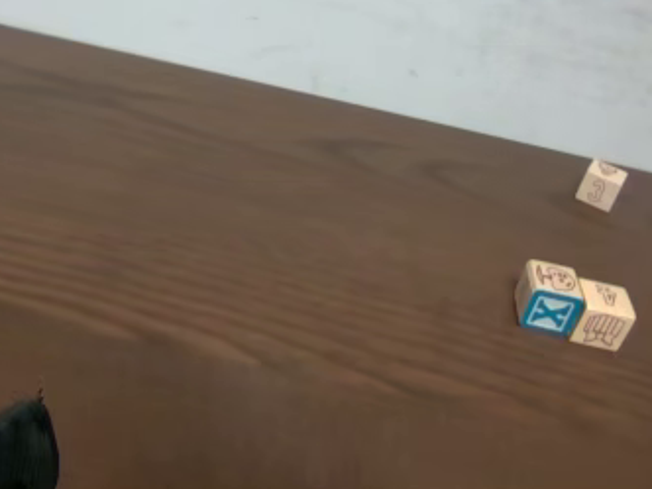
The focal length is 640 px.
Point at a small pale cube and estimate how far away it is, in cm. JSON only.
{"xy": [548, 295], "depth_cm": 37.4}
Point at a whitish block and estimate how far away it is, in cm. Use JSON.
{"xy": [605, 321], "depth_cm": 37.2}
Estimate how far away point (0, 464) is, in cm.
8.1
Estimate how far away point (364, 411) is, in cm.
30.9
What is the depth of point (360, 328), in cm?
35.6
